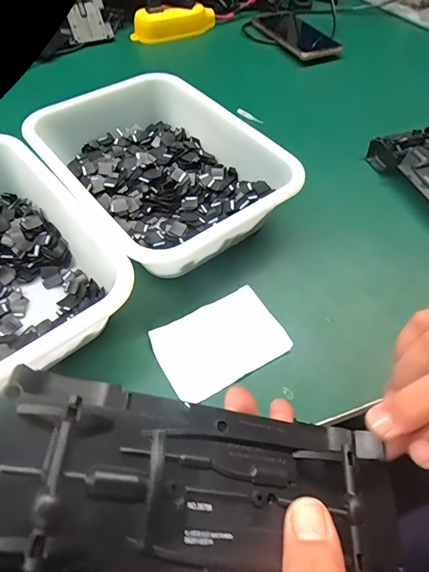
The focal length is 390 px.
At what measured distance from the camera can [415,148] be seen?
0.446 metres

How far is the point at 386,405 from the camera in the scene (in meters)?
0.188

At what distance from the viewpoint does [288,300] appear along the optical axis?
34.3 cm

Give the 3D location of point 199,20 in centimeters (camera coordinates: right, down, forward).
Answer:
(-2.5, -44.4, 65.4)

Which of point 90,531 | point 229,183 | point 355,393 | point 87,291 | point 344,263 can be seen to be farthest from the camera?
point 229,183

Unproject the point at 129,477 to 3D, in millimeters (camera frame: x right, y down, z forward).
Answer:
(-32, 71, 146)

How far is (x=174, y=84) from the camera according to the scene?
43.6 cm

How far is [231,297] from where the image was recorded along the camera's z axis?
34.9 centimetres

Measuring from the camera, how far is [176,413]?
16.6 centimetres

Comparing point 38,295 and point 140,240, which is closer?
point 38,295

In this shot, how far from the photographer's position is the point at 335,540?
0.509 feet

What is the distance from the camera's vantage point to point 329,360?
1.040 feet

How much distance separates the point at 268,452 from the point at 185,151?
341 millimetres

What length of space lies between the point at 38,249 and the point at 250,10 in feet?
2.086

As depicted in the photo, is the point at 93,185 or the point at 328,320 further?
the point at 93,185

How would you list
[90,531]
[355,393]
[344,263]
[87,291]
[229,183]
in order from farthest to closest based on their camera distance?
1. [229,183]
2. [344,263]
3. [87,291]
4. [355,393]
5. [90,531]

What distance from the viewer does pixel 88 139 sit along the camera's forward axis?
44.1cm

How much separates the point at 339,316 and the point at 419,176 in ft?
0.647

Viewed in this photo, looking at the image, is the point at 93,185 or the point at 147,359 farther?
the point at 93,185

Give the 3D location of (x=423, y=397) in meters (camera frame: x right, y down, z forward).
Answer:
(0.095, 0.051, 0.177)

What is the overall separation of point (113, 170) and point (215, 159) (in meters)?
0.111

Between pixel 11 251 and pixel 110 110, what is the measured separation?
0.661ft

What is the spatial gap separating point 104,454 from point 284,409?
3.65 inches
